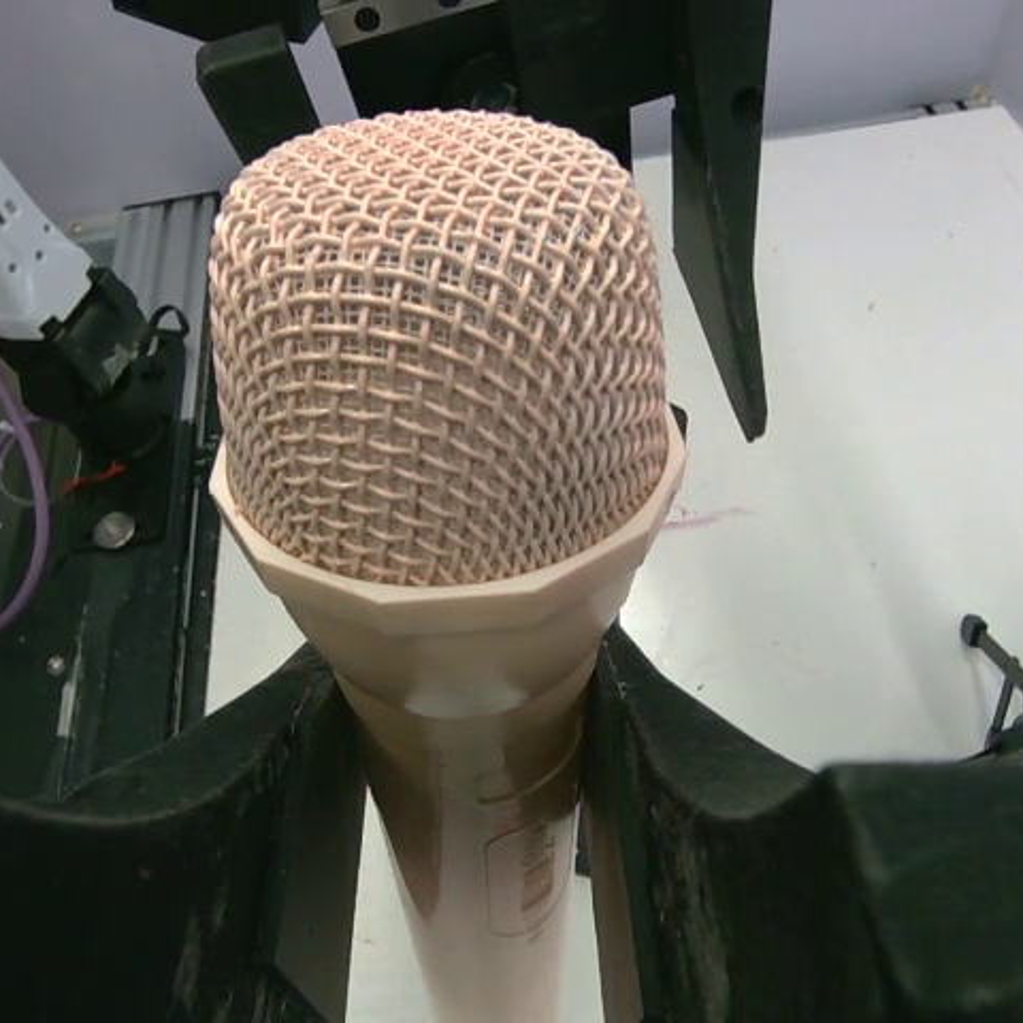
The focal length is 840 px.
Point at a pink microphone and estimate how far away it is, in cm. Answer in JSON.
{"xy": [448, 474], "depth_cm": 7.0}
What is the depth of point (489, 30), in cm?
20.2
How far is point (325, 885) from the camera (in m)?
0.095
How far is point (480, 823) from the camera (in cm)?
11.0
